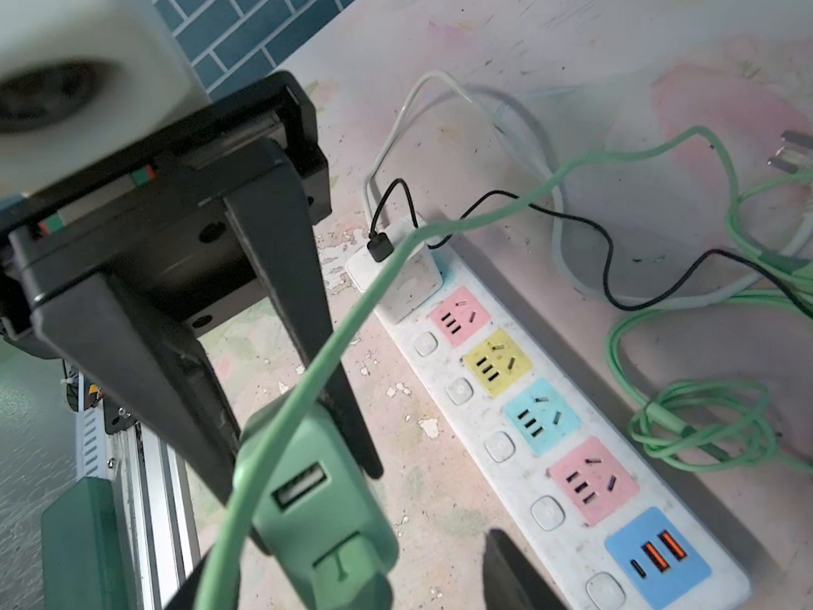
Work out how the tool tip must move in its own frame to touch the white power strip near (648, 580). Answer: right: 0.154 m, down: 0.129 m, forward: 0.075 m
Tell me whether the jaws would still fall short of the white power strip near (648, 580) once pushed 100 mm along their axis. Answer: nope
